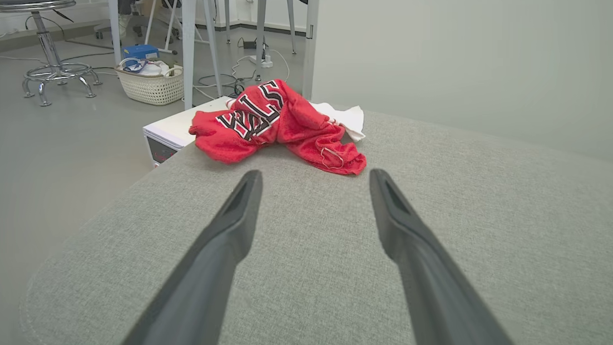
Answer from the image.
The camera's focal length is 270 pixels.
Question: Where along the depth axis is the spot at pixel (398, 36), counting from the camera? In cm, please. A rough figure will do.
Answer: 63 cm

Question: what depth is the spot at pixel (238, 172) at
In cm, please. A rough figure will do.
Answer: 33 cm

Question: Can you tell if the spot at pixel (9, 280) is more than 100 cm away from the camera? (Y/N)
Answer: N

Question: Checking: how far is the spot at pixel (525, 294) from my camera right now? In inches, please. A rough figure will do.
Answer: 9 in

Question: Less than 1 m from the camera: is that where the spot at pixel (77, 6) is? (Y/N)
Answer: N

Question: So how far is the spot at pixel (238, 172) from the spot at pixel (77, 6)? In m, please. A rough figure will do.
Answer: 2.93 m

